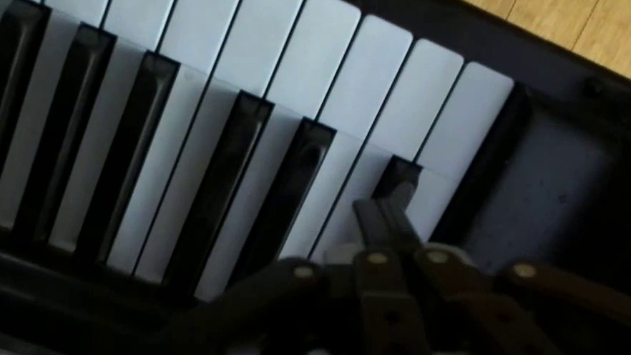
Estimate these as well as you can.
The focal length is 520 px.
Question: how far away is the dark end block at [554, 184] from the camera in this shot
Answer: 0.232 metres.

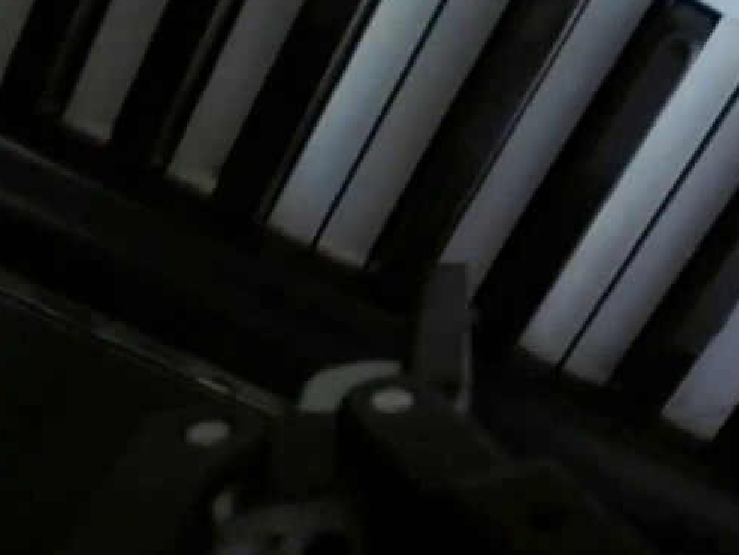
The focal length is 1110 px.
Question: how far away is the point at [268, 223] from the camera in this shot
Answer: 0.281 metres.

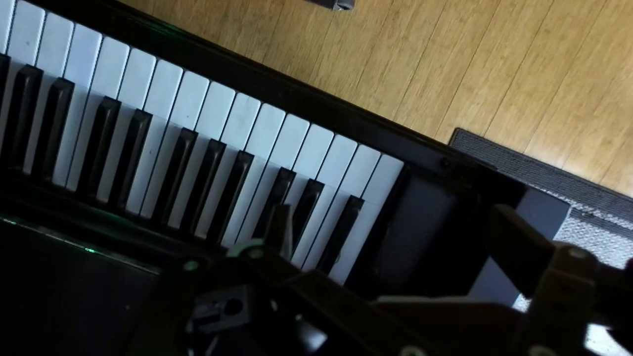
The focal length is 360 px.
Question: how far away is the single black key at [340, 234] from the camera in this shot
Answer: 0.353 metres.

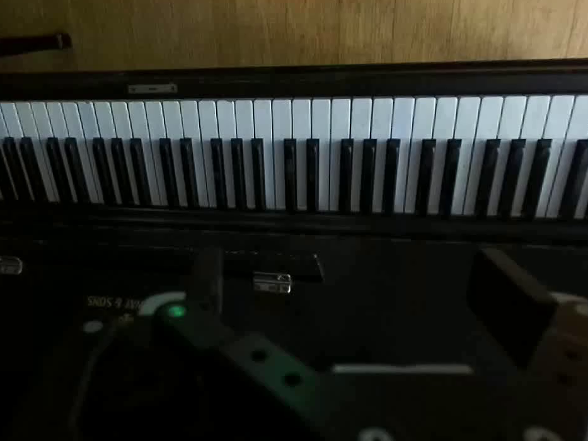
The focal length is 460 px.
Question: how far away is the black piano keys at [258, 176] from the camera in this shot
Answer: 0.600 metres.

